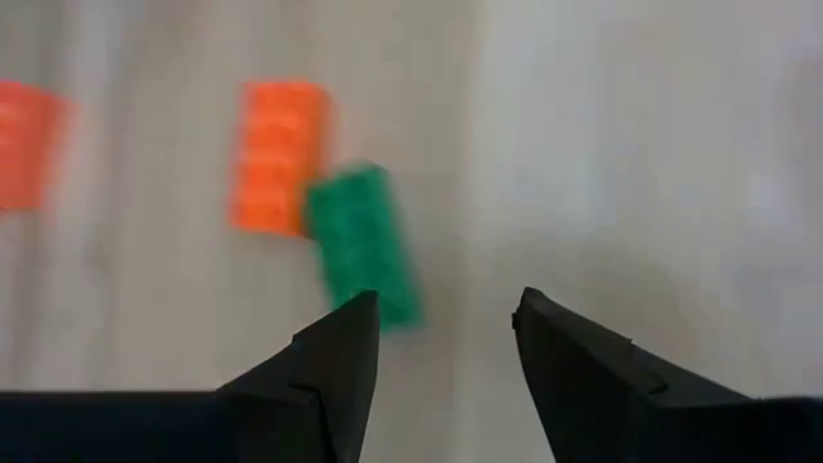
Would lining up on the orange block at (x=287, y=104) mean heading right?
No.
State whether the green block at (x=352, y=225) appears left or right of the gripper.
Easy: left.
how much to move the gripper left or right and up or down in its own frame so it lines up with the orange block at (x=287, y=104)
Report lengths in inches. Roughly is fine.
Go 2 in to the left and 2 in up.
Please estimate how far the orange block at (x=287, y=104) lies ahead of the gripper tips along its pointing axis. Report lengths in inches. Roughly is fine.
Estimated 3 in.
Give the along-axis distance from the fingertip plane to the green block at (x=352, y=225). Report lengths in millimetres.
Estimated 54 mm.
